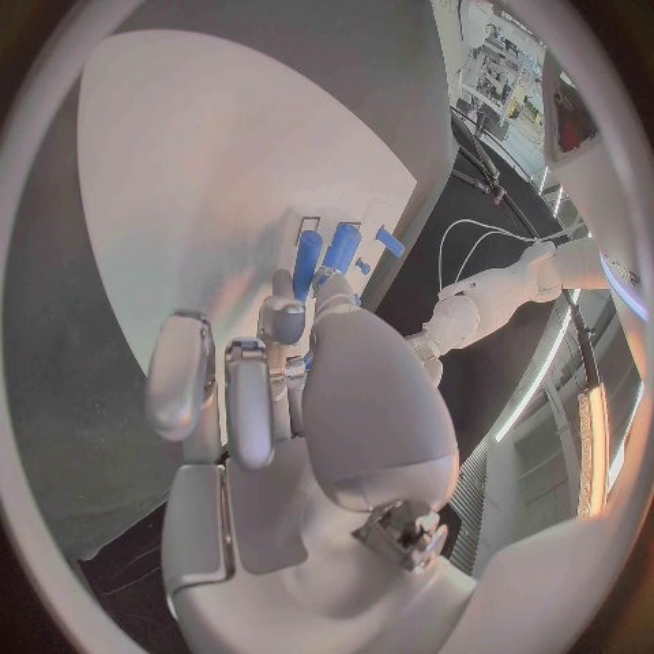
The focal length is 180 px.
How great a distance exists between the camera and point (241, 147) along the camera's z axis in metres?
0.067

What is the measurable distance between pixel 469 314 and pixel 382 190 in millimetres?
279

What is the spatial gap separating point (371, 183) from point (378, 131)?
4.6 centimetres

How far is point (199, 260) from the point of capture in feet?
0.279

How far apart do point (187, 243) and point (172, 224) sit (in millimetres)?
12

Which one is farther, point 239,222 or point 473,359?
point 473,359

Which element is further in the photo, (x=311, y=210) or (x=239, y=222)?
(x=311, y=210)

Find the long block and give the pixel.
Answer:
[309, 258]

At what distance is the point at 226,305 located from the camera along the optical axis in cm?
12.1

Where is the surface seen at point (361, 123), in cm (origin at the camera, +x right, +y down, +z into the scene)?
(3.2, -12.8, 10.9)

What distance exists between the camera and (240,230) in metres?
0.096

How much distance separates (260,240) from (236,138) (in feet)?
0.181

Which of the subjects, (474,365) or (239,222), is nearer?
(239,222)

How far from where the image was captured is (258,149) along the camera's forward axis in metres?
0.074

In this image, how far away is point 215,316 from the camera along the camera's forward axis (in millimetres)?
118

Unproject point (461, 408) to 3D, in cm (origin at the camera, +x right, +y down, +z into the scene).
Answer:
(85.2, 40.0, 88.1)

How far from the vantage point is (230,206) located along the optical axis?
82 millimetres

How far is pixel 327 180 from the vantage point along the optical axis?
0.123 meters
